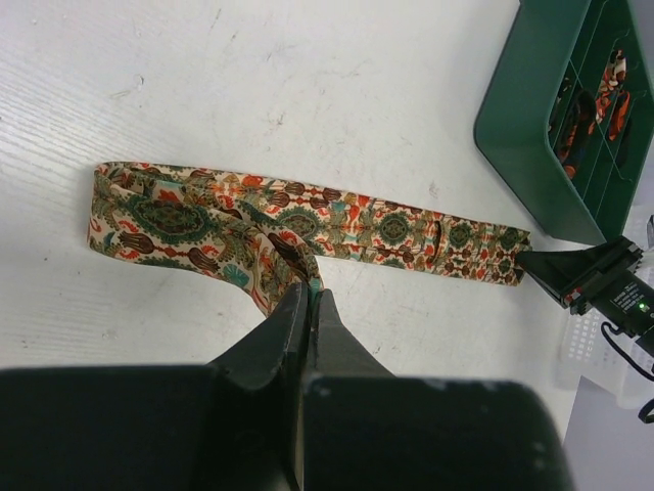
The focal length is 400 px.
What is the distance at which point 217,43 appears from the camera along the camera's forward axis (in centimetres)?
25.7

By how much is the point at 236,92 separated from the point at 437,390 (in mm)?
274

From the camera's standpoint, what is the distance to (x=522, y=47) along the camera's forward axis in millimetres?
431

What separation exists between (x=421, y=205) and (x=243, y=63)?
0.725ft

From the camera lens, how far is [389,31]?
0.35 metres

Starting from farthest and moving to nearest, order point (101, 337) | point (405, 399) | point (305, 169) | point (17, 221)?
point (305, 169) > point (101, 337) > point (17, 221) > point (405, 399)

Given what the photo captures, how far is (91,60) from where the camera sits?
217 mm

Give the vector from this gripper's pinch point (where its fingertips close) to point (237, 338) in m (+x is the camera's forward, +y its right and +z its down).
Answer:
(0.150, -0.060, 0.048)

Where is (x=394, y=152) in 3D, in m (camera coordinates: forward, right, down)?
(0.372, 0.065, -0.090)

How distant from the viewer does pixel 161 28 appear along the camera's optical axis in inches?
9.28

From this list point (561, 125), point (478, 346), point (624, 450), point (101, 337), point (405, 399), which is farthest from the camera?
point (624, 450)

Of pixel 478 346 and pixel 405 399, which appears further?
pixel 478 346

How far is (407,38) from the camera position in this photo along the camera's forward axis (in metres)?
0.36

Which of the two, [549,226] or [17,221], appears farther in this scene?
[549,226]

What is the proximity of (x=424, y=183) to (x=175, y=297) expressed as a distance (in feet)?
0.86

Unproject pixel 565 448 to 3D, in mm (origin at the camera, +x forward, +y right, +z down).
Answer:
(825, 500, 412)

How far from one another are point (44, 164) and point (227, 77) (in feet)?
0.40

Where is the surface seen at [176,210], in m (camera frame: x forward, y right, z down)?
(0.221, -0.082, -0.022)

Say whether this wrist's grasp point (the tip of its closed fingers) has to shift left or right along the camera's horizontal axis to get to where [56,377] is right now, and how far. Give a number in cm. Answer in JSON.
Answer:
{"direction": "left", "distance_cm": 1.8}

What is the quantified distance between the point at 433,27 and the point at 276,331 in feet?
1.26

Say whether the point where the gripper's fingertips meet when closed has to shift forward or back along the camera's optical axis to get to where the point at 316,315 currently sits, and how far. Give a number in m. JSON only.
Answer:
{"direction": "back", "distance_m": 0.036}

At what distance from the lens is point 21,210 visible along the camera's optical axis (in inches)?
8.17

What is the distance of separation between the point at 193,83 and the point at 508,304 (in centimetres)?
48.8

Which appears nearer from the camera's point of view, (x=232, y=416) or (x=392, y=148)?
(x=232, y=416)

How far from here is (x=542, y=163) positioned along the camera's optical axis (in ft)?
1.34

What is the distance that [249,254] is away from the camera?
19.7cm

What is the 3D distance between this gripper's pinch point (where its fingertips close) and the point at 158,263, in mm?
123
